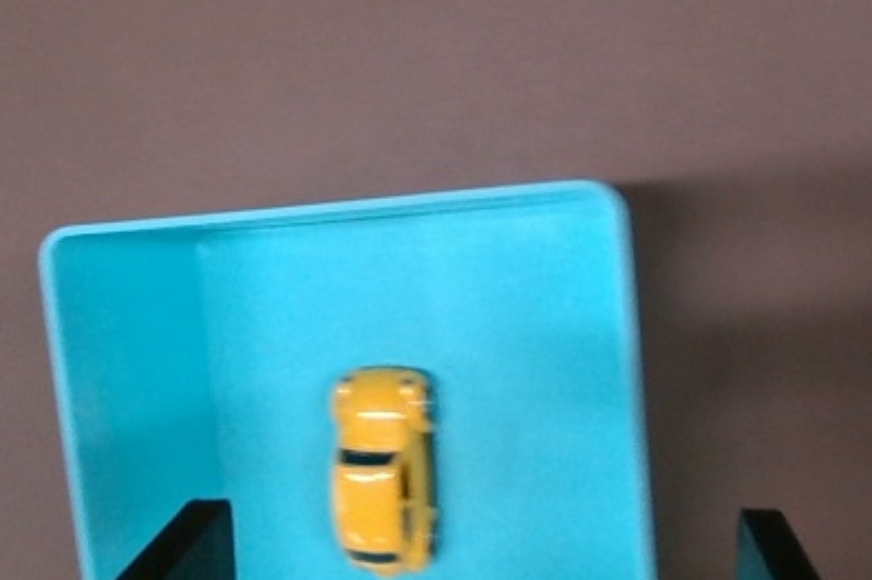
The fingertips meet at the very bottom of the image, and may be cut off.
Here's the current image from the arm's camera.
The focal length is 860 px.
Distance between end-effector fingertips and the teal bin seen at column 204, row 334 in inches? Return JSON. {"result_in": 13.3}
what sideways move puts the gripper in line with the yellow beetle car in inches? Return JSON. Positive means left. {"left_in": 2.5}
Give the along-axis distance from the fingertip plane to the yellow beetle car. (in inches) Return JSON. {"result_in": 9.4}
